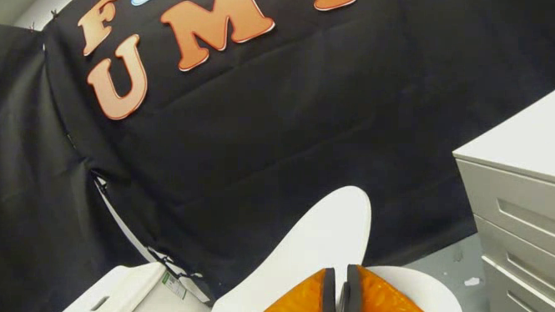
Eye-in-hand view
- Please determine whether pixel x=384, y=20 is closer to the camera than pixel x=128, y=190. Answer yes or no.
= yes
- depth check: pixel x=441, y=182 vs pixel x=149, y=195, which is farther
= pixel x=149, y=195
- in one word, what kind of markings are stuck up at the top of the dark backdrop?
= letters
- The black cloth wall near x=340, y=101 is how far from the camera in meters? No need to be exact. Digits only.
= 0.95
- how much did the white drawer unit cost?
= can't tell from the photo
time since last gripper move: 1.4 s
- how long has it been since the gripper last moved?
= it's been 1.4 s since the gripper last moved.
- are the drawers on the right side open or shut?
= they look shut
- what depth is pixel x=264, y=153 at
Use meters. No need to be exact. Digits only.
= 1.04
